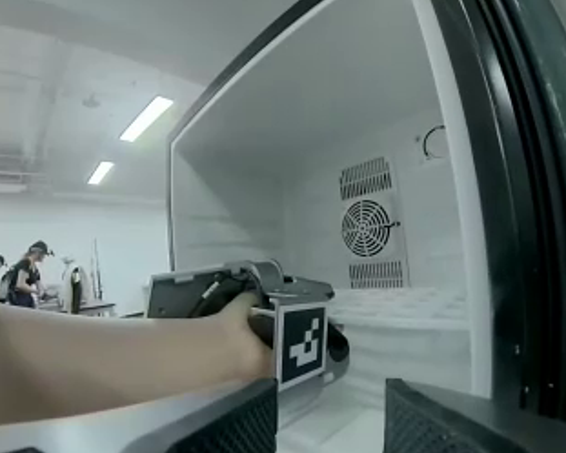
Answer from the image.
[INFO] fan grille position in the image: column 368, row 226
